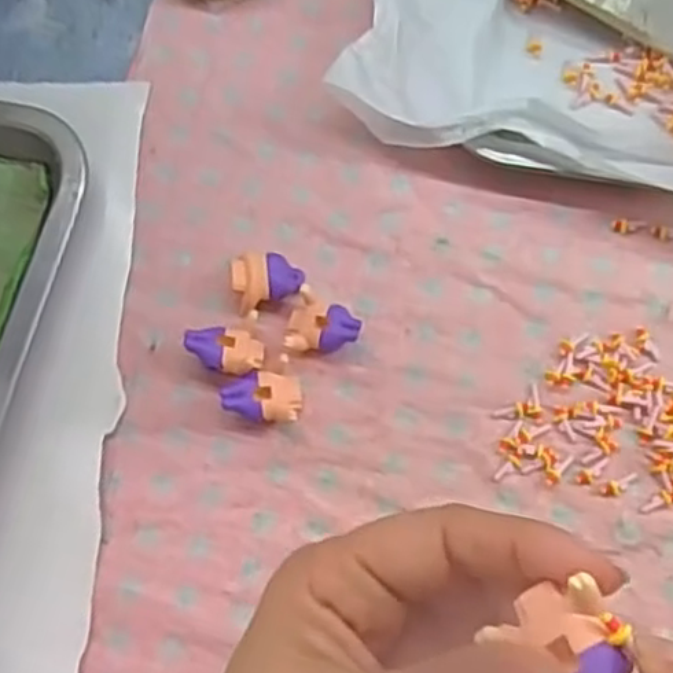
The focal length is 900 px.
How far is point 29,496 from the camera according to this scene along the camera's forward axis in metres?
0.356

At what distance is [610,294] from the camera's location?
37.1cm

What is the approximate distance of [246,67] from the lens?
16.60 inches

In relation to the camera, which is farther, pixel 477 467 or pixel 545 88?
pixel 545 88

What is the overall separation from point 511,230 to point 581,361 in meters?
0.064

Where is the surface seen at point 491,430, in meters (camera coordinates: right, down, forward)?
(0.062, 0.038, 0.359)

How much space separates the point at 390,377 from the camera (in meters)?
0.372

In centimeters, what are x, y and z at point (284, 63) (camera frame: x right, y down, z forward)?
(-2.4, -12.8, 41.9)

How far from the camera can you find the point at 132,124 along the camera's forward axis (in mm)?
412

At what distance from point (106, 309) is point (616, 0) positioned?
0.858 ft

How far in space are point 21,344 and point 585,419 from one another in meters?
0.230

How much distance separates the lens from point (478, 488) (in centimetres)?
35.3

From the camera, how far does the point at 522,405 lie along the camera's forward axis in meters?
0.360

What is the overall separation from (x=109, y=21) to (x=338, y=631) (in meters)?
0.338

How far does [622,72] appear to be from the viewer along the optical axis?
0.398 m

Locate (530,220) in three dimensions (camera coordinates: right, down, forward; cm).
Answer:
(8.4, -5.0, 38.2)

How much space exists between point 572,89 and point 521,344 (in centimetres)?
12.1

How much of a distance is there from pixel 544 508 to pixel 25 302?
0.225 m

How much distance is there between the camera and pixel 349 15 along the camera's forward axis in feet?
1.397
